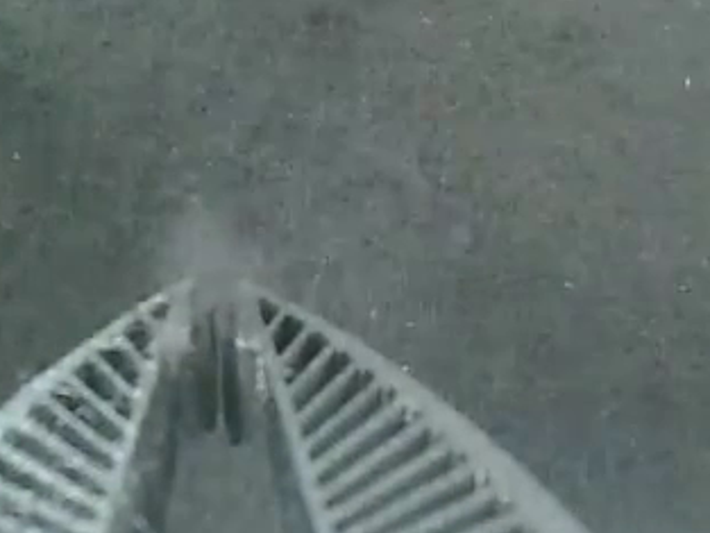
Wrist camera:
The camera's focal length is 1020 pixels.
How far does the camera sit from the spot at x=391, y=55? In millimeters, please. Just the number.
231
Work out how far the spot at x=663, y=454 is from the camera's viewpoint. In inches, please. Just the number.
7.9
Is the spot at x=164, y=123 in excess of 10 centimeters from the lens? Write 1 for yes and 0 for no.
1
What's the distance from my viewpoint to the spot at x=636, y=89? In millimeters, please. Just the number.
227
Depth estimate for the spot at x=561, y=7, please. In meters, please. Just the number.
0.235
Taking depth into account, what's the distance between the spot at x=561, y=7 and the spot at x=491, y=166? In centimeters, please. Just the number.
4.5
